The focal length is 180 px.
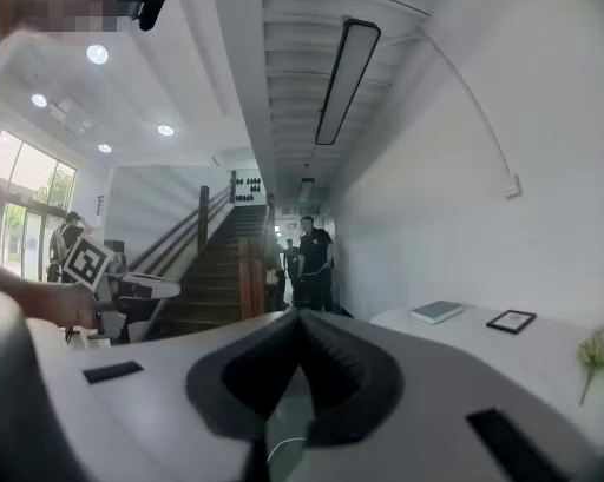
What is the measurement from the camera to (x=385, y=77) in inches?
46.93

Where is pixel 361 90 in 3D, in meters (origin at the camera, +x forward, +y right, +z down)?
(1.380, 0.626, -1.506)

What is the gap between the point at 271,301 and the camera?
2623mm

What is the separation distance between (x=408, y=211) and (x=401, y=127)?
0.774m

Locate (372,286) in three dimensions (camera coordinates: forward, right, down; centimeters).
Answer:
(227.1, 92.9, 61.9)

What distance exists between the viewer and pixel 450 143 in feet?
2.815

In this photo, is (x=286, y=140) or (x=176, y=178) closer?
(x=286, y=140)

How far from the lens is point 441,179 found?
998mm

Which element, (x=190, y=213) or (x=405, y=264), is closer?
(x=405, y=264)

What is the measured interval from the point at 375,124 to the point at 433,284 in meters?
1.799

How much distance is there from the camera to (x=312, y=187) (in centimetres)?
325.1

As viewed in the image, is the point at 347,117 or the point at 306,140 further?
the point at 306,140

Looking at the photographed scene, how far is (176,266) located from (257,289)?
2.011 metres

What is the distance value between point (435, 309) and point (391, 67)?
1949 mm

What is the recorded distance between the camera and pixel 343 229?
3423 mm

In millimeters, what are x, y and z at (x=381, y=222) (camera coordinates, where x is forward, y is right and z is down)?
(1939, 915, -205)

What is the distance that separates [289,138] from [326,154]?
0.778 meters

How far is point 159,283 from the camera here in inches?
9.75

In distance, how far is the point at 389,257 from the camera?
1805mm

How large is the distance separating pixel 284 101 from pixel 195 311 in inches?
113.59

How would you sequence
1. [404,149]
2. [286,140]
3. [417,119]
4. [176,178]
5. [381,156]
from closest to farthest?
[417,119] → [404,149] → [381,156] → [286,140] → [176,178]

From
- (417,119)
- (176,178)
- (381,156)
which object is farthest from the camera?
(176,178)

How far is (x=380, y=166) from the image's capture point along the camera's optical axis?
1.820 metres
